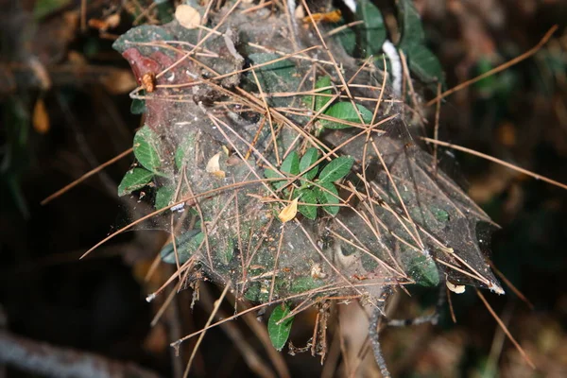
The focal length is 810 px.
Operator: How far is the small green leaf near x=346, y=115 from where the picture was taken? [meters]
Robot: 0.374
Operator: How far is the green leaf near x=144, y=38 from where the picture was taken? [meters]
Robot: 0.395
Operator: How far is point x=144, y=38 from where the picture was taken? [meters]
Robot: 0.395
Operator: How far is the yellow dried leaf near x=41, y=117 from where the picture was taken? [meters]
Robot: 0.562
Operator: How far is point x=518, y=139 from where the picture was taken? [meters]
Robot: 0.707
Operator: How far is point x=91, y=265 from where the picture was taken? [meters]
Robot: 0.745
